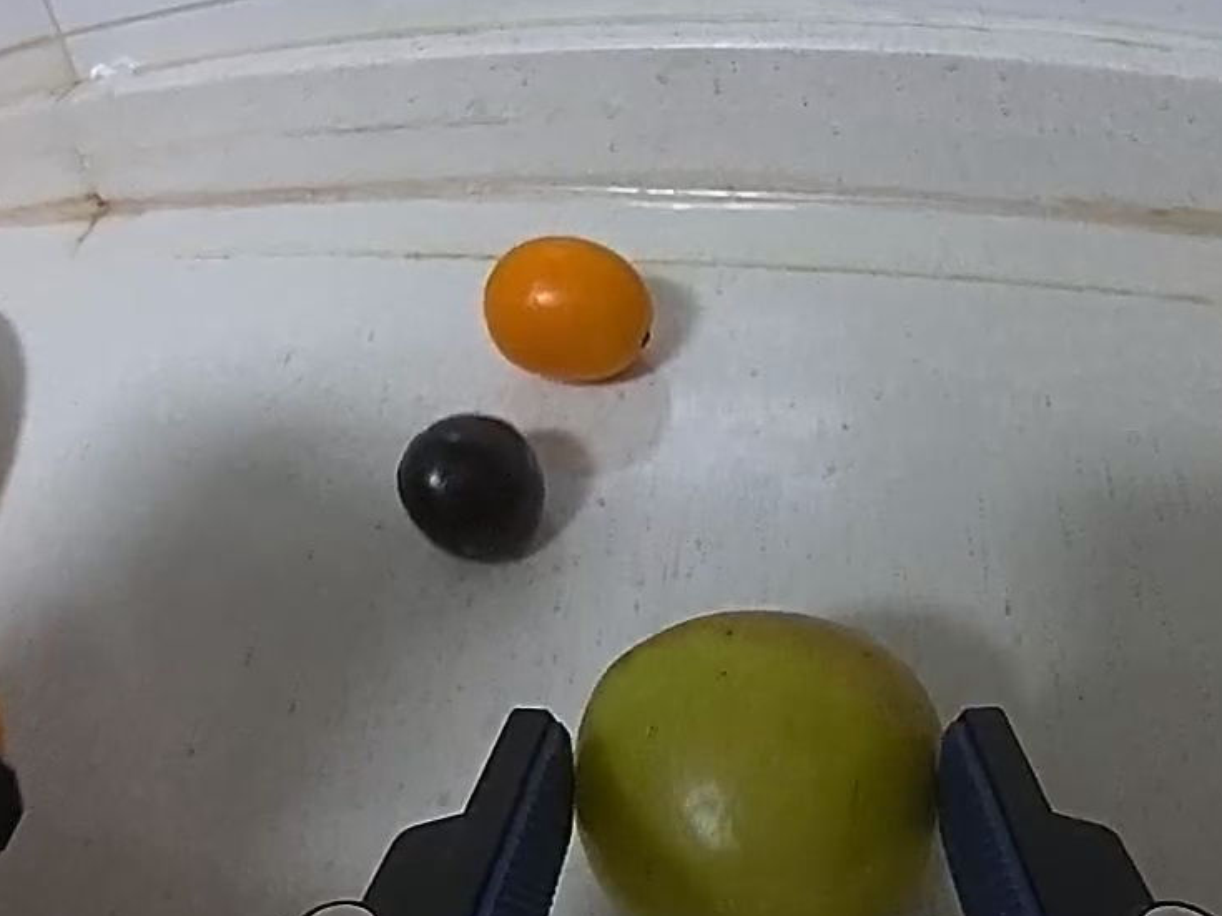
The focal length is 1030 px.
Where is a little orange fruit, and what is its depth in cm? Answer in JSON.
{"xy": [569, 311], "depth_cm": 20.1}
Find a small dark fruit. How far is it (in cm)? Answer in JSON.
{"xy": [468, 476], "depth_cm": 17.5}
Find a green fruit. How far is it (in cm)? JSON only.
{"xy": [753, 760], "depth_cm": 11.0}
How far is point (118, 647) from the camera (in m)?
0.179
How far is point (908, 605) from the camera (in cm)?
17.7
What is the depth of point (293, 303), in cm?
24.8
